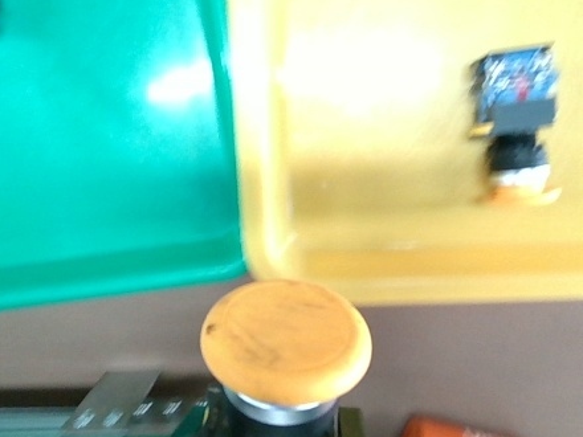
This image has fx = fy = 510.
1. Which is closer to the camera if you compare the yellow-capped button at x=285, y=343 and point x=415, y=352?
The yellow-capped button at x=285, y=343.
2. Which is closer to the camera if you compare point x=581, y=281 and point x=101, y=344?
Point x=581, y=281.
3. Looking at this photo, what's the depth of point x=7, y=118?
0.295 metres.
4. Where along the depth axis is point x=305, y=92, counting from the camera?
0.284 metres.
